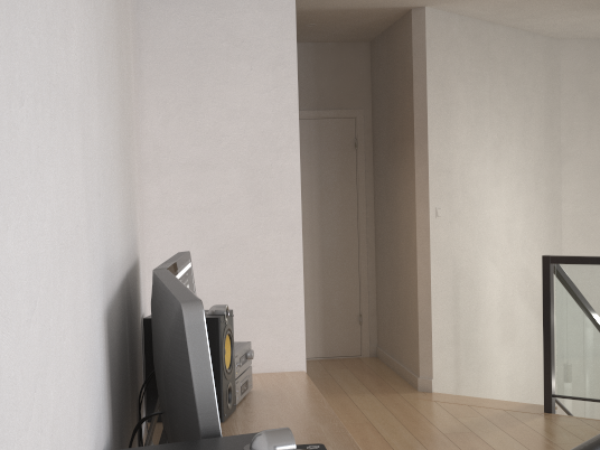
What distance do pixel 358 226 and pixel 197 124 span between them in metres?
4.84

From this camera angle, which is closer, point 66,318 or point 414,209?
point 66,318

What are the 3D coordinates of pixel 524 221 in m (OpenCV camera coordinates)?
(1.84, -0.03, 8.16)

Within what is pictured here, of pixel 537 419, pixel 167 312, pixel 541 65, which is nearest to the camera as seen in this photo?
pixel 167 312

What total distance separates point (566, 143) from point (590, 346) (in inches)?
120

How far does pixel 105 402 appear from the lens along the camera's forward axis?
1.57 m

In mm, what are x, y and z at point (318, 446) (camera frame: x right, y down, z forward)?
(51, 608, 2711)

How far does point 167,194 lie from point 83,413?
8.52 ft

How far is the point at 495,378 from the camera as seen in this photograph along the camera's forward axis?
25.5ft

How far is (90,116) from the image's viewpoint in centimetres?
149

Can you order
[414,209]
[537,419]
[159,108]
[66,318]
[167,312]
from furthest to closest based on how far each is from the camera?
[414,209]
[537,419]
[159,108]
[167,312]
[66,318]

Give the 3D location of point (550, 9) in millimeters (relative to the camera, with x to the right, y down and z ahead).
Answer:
(1796, -1545, 7198)

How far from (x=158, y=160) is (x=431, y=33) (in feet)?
12.1

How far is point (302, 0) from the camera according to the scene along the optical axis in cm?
657

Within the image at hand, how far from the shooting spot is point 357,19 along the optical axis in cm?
737

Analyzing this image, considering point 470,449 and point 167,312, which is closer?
point 167,312

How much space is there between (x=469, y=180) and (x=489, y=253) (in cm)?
64

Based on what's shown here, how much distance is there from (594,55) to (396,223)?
2.58 m

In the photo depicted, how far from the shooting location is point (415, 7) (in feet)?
22.8

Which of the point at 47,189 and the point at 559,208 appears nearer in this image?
the point at 47,189

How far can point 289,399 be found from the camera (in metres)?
3.35

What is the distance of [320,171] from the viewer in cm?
848

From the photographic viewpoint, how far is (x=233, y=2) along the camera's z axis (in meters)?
3.79
